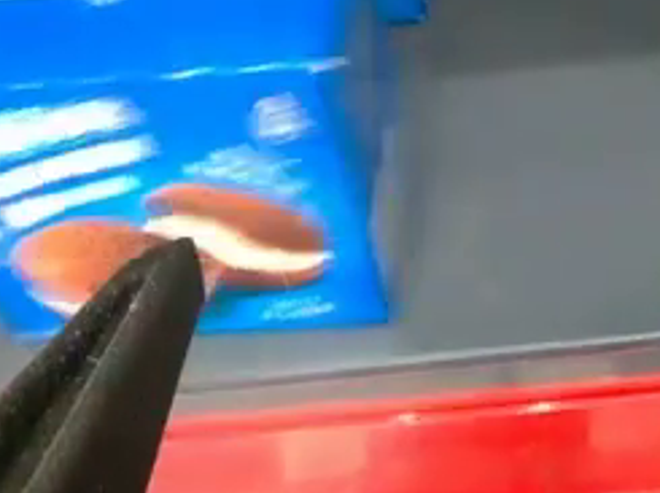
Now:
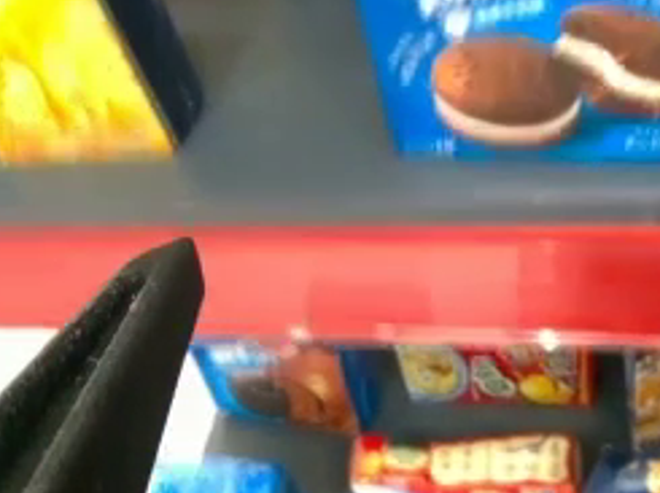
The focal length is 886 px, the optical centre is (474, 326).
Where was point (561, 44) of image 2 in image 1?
[153, 226]
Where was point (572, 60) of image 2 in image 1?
[172, 242]
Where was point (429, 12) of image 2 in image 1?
out of view
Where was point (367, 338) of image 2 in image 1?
out of view
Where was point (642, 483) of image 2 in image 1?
out of view
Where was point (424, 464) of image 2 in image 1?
out of view
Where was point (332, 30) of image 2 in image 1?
out of view
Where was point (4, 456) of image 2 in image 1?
on the gripper
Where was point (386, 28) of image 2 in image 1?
out of view
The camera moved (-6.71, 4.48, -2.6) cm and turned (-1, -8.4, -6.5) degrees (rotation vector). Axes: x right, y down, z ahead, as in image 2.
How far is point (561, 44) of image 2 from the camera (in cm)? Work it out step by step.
In image 1: (153, 226)
Lens distortion: small
Corrected for the turn = (153, 226) rotated by (1, 8.4, 6.5) degrees = (306, 187)
Parallax in x = 306 - 561 = -255 px
Pixels from centre = 306 - 474 = -168 px
Depth = (focal length * move right - pixels from centre * move ahead) / parallax = (886 * (-6.71) - (-168) * (-2.6)) / (-255) = (-5945.06 - 436.8) / (-255) = -6381.86 / (-255) = 25.0 cm
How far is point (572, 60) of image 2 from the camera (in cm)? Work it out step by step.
In image 1: (172, 242)
Lens distortion: small
Corrected for the turn = (172, 242) rotated by (1, 8.4, 6.5) degrees = (322, 204)
Parallax in x = 322 - 572 = -250 px
Pixels from centre = 322 - 474 = -152 px
Depth = (focal length * move right - pixels from centre * move ahead) / parallax = (886 * (-6.71) - (-152) * (-2.6)) / (-250) = (-5945.06 - 395.2) / (-250) = -6340.26 / (-250) = 25.4 cm
